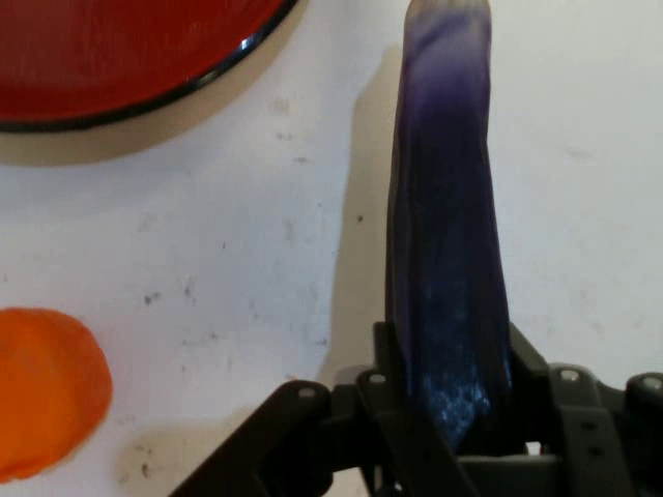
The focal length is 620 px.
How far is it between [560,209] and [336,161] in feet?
0.324

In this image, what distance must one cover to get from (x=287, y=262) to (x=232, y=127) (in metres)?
0.064

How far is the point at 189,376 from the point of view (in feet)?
0.836

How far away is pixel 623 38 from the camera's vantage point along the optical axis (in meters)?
0.285

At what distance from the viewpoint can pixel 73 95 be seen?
0.259 m

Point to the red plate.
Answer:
(105, 74)

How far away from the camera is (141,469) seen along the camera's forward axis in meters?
0.248

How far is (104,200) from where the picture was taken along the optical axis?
267mm

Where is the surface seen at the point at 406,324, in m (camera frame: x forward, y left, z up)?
(0.156, -0.019, -0.019)

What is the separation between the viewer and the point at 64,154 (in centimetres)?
26.9

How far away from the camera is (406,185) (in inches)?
6.67

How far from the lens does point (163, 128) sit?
273mm

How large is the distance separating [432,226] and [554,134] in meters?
0.141

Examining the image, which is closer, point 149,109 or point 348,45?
point 149,109

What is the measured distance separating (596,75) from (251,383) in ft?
0.663

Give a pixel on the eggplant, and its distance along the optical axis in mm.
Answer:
(444,259), 160 mm

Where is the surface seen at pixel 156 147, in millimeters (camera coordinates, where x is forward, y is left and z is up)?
(271, 75, 43)
